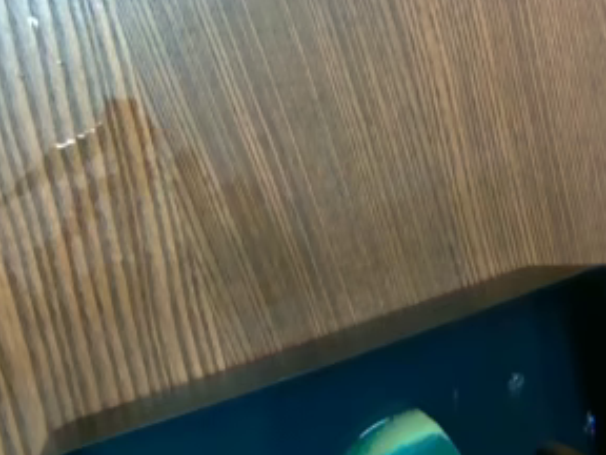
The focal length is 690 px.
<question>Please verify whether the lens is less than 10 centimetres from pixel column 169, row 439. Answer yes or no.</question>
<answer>no</answer>
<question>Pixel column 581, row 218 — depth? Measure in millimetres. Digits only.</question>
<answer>352</answer>
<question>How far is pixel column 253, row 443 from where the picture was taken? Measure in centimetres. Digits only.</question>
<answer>29.4</answer>
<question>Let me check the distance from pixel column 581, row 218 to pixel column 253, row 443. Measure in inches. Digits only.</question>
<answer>7.5</answer>
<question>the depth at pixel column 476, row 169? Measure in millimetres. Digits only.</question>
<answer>327</answer>
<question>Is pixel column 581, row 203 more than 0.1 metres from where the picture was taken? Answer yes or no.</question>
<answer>yes</answer>
